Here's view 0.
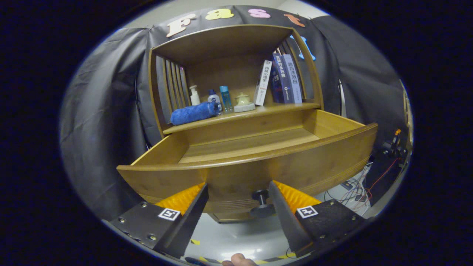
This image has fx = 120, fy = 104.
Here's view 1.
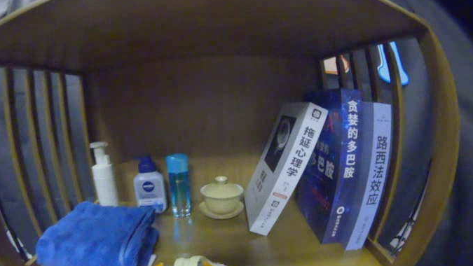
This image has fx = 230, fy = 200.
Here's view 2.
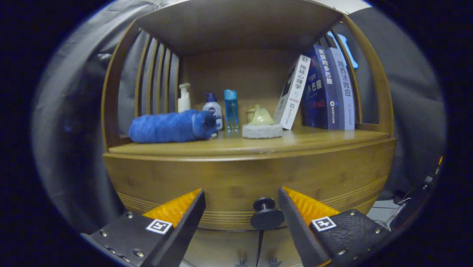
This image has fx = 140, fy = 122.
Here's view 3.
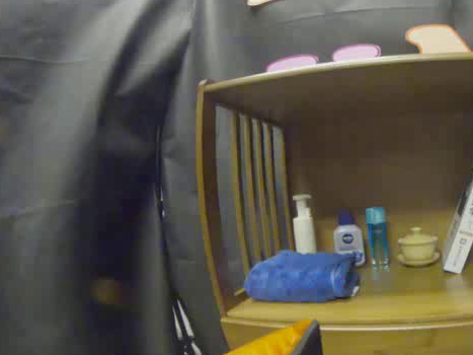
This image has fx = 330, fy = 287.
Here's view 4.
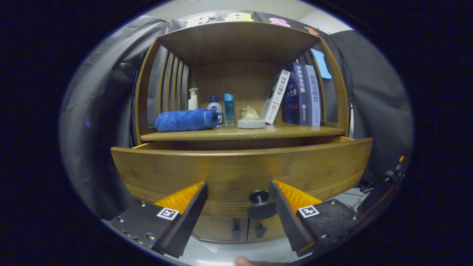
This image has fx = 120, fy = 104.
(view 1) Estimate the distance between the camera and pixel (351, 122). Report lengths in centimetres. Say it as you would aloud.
twenty-nine centimetres
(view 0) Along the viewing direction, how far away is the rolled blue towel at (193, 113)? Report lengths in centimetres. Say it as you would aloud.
thirty-eight centimetres
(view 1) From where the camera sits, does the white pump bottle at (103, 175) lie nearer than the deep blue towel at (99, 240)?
nope
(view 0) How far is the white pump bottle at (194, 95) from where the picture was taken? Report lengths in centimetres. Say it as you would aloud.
fifty-five centimetres
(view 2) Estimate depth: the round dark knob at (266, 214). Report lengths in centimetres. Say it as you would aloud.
twelve centimetres
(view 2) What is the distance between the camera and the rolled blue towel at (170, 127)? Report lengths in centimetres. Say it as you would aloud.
twenty-two centimetres
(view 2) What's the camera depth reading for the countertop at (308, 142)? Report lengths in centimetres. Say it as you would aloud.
seventeen centimetres
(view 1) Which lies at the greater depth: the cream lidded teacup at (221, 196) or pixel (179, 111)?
pixel (179, 111)
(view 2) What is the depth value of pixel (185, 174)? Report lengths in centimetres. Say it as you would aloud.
fifteen centimetres
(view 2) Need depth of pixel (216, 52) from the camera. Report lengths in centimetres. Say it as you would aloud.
forty-nine centimetres
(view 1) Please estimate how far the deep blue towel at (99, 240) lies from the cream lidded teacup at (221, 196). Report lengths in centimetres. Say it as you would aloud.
twenty-three centimetres
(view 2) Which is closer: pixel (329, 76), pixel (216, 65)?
pixel (329, 76)
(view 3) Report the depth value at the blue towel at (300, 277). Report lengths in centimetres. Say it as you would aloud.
forty-eight centimetres
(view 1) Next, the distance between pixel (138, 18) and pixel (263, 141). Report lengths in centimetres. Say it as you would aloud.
thirty-seven centimetres
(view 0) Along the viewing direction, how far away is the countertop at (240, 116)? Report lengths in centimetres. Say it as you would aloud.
thirty-three centimetres
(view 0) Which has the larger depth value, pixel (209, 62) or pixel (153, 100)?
pixel (209, 62)
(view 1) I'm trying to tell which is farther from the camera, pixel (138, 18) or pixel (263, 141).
pixel (263, 141)
